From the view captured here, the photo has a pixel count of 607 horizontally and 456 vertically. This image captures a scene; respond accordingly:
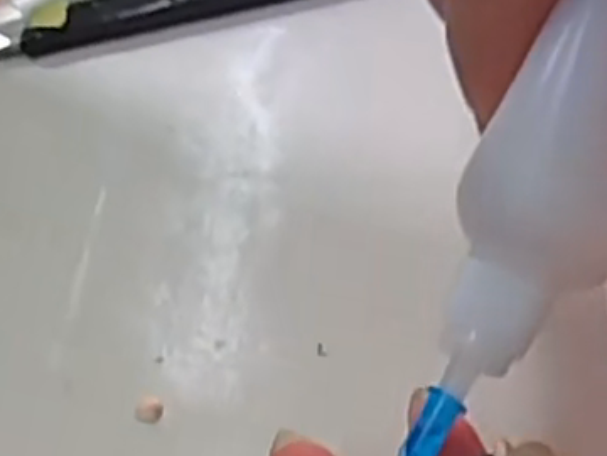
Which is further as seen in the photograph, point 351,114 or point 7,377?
point 351,114

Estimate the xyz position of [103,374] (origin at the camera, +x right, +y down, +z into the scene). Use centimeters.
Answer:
(-4.8, 3.5, 27.2)

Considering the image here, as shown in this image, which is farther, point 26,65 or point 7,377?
point 26,65

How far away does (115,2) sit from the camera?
1.123ft

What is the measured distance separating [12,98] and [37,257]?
0.187ft

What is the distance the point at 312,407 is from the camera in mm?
265

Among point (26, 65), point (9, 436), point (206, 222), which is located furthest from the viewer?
point (26, 65)

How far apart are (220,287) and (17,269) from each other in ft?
0.176

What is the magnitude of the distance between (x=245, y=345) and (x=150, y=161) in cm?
6.8

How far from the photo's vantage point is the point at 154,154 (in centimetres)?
31.5

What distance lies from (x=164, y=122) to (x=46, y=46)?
4.6 centimetres

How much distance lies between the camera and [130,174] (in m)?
0.311

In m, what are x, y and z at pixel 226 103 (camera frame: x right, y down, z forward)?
(-0.022, -0.036, 0.325)

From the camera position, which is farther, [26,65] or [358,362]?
[26,65]

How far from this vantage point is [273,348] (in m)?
0.274

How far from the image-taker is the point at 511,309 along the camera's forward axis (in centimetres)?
17.8

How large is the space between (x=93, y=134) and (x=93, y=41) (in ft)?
0.116

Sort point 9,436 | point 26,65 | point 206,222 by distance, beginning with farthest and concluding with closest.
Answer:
point 26,65 → point 206,222 → point 9,436

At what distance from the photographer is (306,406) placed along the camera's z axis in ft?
0.869

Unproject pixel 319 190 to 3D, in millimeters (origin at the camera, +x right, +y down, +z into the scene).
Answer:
(4, -10, 306)

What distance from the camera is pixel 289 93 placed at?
1.068 feet

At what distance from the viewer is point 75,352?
10.90 inches

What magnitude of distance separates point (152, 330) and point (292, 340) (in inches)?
1.39
